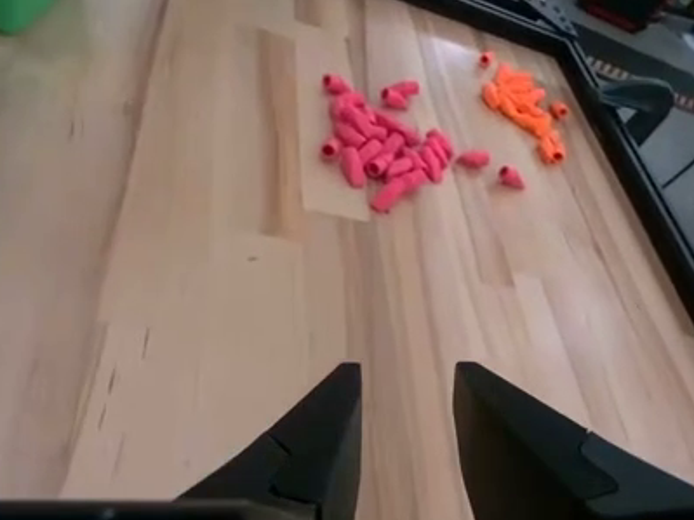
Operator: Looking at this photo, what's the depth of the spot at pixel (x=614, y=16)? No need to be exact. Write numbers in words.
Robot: three hundred thirty-seven centimetres
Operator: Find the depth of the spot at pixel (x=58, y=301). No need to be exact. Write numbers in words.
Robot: twenty-three centimetres
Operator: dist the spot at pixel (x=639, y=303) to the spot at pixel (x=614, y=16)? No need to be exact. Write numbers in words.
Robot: three hundred sixty-one centimetres
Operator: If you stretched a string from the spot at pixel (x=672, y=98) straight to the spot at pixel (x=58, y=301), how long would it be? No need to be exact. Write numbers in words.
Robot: fifty-six centimetres
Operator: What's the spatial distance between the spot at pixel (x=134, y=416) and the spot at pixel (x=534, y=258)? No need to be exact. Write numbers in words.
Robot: twenty-seven centimetres
